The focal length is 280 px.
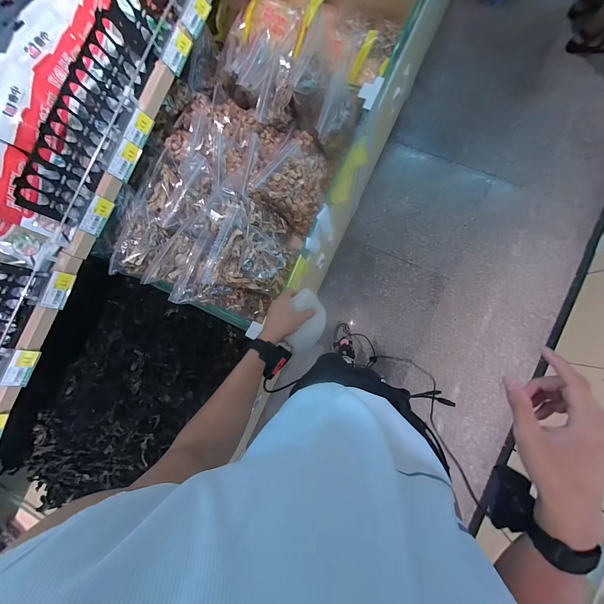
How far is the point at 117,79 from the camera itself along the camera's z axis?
544mm

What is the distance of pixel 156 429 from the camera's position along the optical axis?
75.9cm

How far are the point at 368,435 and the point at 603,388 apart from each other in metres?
1.221

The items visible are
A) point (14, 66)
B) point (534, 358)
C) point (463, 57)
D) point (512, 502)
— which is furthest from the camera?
point (463, 57)

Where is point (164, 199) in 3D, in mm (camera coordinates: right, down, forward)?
(-353, -262, 707)

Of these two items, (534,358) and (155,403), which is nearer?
(155,403)

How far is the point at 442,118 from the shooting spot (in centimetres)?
148.9

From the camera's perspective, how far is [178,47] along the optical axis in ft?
1.945

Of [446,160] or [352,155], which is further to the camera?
[446,160]

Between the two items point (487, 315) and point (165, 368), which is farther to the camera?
point (487, 315)

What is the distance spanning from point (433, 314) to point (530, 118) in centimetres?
112.3

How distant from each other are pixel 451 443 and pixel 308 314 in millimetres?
1280

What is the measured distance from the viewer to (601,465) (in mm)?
262

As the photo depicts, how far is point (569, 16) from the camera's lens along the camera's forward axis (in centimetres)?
144.1

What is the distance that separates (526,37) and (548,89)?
1.447 feet

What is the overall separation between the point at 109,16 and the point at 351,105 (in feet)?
1.686

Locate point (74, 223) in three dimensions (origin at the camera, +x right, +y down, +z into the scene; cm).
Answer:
(-46.6, -16.0, 56.7)

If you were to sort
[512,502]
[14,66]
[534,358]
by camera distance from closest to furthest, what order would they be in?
1. [512,502]
2. [14,66]
3. [534,358]

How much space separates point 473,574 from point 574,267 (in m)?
1.763

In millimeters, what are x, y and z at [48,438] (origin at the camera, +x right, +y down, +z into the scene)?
(-622, 336, 677)

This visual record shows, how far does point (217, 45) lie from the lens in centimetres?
76.3

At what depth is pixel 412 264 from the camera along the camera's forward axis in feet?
4.850

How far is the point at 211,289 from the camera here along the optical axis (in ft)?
2.261
